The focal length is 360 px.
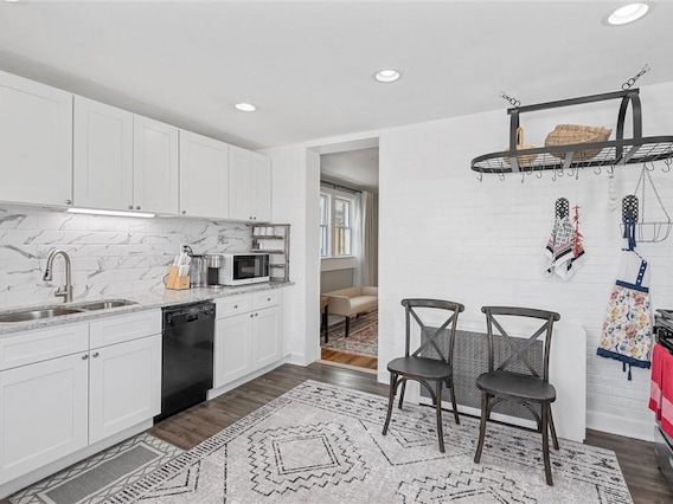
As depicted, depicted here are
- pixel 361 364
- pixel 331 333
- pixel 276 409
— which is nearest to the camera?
pixel 276 409

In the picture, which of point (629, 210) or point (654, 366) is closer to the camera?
point (654, 366)

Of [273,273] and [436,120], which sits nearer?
[436,120]

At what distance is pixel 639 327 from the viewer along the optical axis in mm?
2446

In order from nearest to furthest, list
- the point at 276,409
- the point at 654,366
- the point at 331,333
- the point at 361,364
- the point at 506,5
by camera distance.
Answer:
1. the point at 506,5
2. the point at 654,366
3. the point at 276,409
4. the point at 361,364
5. the point at 331,333

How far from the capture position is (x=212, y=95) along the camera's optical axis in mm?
2791

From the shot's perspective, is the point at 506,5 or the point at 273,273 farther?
the point at 273,273

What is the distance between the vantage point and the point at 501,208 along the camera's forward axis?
9.80 ft

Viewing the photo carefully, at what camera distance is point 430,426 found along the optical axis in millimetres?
2686

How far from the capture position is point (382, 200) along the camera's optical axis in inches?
141

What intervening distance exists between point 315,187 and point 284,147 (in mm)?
575

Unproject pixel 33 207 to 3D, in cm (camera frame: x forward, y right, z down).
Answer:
(253, -204, -30)

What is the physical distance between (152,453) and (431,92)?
3156 mm

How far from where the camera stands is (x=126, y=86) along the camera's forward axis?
8.73 feet

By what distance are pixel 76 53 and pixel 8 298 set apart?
1.68 m

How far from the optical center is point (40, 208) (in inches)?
103

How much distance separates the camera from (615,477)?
2.06 metres

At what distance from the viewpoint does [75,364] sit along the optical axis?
2238 millimetres

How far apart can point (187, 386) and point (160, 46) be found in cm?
242

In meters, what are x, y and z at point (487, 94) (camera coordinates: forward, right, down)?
(2.67, 1.14, -1.19)

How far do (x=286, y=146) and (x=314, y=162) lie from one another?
37 centimetres

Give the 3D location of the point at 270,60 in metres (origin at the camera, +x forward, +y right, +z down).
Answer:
(2.24, -0.40, -1.18)

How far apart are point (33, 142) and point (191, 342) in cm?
170
